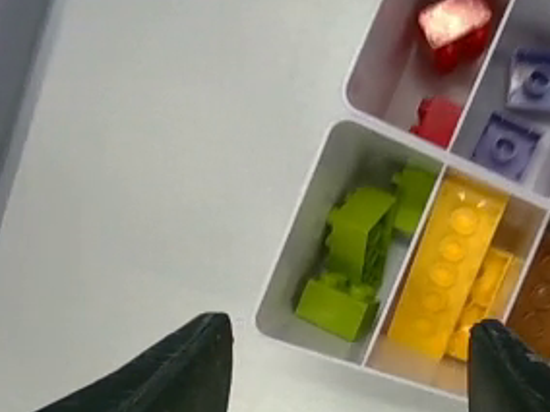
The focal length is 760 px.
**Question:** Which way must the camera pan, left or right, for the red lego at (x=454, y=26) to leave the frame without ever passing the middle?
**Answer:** Left

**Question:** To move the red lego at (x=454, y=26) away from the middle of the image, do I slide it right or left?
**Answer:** Right

